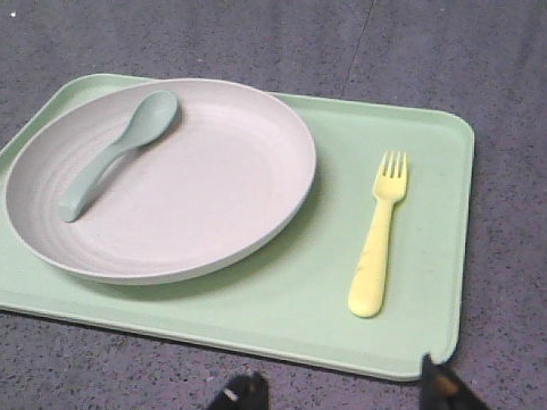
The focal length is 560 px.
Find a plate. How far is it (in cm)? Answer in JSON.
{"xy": [190, 203], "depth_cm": 42.6}
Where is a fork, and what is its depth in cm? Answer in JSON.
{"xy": [390, 184], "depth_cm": 43.5}
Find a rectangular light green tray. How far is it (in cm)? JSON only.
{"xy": [276, 306], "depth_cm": 36.6}
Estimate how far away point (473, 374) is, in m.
0.332
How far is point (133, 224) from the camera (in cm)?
41.2
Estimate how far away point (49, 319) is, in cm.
36.5
